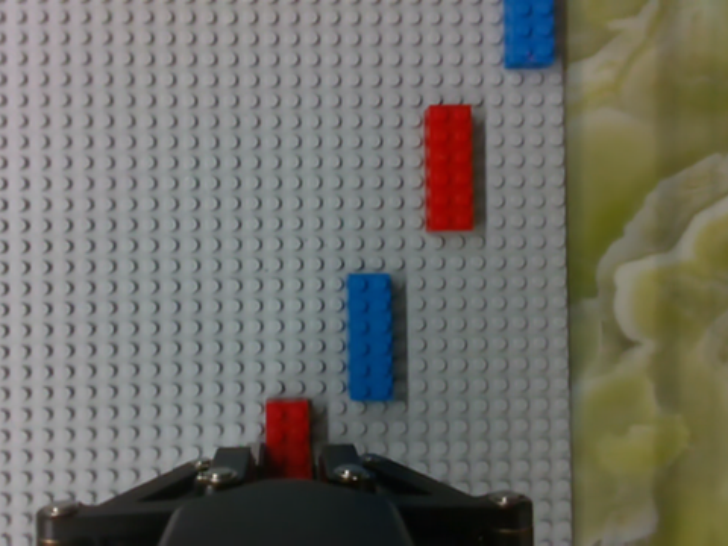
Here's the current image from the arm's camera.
What is the distance between the grey studded baseplate at (x=117, y=173) and the blue block at (x=370, y=285), measured point to point?
Options: 0.190 m | 0.032 m | 0.105 m | 0.058 m
Answer: 0.105 m
How much jaw opening does the blue block at (x=370, y=285) require?
Options: 0.068 m | 0.016 m | 0.033 m
Answer: 0.016 m
What is the real-world size of the blue block at (x=370, y=285) at its longest?
Options: 0.081 m | 0.015 m | 0.027 m | 0.047 m
Answer: 0.047 m
How wide must the gripper open to fit around the red block at (x=448, y=116), in meters?
Answer: 0.017 m.
